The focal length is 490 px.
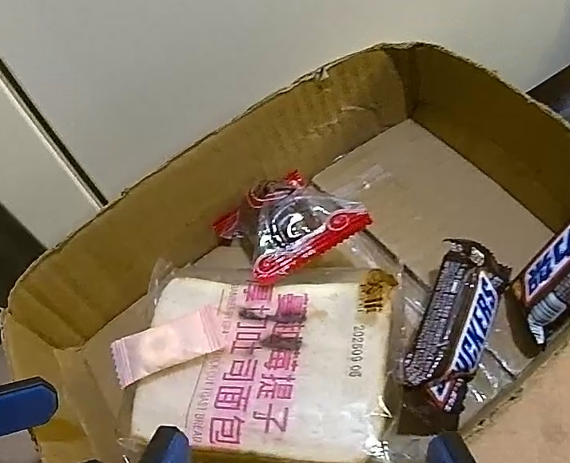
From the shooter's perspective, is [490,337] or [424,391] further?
[490,337]

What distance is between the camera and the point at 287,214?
0.218 meters

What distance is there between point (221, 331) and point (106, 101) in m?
0.132

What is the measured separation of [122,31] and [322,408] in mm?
192

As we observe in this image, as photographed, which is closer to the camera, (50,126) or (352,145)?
(50,126)

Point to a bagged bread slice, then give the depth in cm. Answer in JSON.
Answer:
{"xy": [277, 369], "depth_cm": 18.1}

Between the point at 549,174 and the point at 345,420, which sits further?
the point at 549,174

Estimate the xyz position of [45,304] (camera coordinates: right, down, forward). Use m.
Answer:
(-0.118, 0.032, 0.219)

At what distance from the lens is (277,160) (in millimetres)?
260

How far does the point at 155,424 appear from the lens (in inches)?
6.99

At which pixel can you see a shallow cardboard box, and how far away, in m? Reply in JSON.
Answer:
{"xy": [476, 85], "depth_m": 0.235}

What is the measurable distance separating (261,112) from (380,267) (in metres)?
0.097

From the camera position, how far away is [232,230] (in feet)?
0.863

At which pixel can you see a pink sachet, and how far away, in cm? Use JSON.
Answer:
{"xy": [164, 349], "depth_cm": 19.1}

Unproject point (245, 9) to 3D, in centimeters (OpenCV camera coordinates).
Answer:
(-2.2, -12.2, 24.9)

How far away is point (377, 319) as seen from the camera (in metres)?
0.190

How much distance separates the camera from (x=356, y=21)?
0.298m

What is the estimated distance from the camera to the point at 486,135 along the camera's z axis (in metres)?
0.249

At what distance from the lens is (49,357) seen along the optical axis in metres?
0.217

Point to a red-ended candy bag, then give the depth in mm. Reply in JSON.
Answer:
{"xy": [300, 225], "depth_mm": 215}

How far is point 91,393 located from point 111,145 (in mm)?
130
